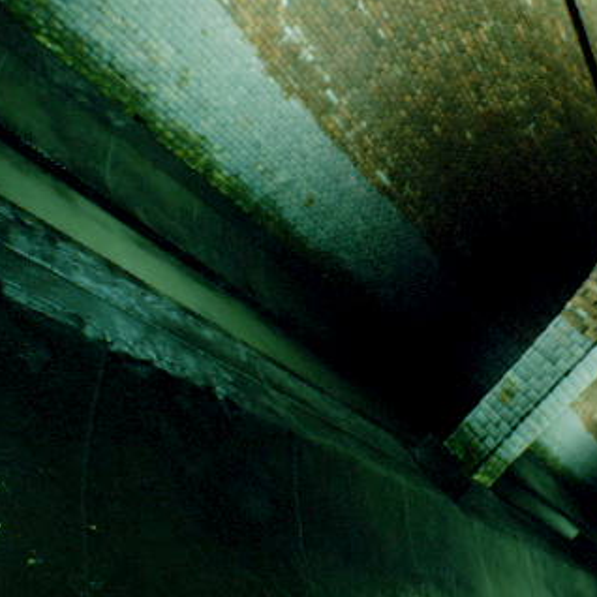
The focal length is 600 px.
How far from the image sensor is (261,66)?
7.59 metres

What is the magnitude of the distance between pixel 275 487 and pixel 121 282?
4.34ft

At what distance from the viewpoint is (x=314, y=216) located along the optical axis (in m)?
9.15

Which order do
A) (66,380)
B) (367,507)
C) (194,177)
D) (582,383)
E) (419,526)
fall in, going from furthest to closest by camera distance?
(194,177) → (582,383) → (419,526) → (367,507) → (66,380)

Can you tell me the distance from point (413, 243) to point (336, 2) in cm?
429

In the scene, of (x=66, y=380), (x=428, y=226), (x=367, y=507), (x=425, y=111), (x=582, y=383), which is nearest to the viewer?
(x=66, y=380)

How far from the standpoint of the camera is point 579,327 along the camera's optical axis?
500cm

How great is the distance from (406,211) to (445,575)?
6.56 meters

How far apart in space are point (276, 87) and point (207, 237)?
6.98 ft

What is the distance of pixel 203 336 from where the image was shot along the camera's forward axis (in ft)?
11.9

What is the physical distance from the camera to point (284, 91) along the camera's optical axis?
7.87 m

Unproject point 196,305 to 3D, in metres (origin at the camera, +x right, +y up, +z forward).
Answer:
(-0.92, -0.05, 6.01)

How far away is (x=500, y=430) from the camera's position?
5.08 m

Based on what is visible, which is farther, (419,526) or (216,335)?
(419,526)

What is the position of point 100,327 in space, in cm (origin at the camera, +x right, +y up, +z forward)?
(-80, -11, 273)

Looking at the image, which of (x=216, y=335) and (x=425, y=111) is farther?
(x=425, y=111)

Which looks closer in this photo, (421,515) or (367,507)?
(367,507)

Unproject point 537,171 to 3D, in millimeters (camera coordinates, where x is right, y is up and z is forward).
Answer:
(3954, 2095, 9287)

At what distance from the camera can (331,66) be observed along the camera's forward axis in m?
7.87

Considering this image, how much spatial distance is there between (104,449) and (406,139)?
24.6ft

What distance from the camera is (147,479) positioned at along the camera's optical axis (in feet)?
8.34

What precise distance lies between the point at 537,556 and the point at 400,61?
20.8 ft

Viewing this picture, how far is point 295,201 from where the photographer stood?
29.1 ft
